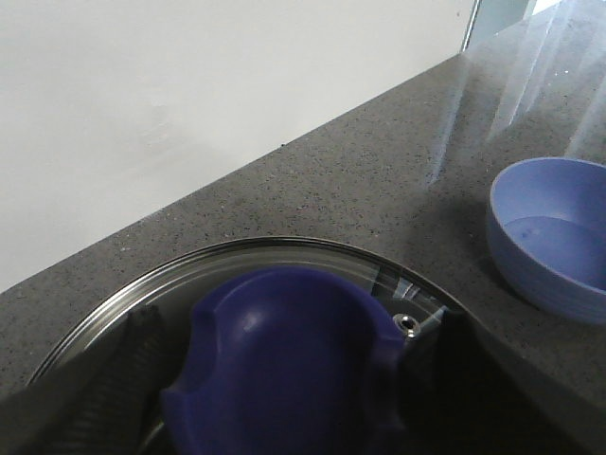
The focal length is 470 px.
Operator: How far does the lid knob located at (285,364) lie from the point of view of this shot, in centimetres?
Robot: 11.5
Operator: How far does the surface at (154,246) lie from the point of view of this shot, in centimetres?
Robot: 39.3
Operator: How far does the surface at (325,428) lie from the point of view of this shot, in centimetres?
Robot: 10.5
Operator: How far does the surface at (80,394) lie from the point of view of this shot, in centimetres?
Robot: 7.3
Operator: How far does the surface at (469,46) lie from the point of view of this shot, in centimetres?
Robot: 70.5
